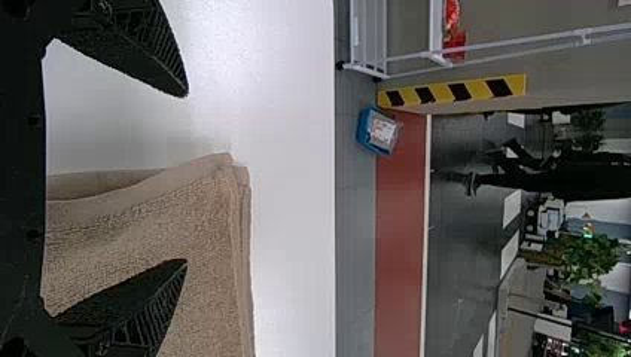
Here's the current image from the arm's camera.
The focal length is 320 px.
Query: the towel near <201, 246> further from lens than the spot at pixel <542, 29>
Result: no
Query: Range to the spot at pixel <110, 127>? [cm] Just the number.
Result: 19.7
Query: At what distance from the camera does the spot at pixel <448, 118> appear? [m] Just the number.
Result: 3.187
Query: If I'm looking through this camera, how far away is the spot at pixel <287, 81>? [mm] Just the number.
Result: 305
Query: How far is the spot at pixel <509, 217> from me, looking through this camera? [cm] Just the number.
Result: 641.1
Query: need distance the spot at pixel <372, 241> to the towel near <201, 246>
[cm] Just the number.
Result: 195.7
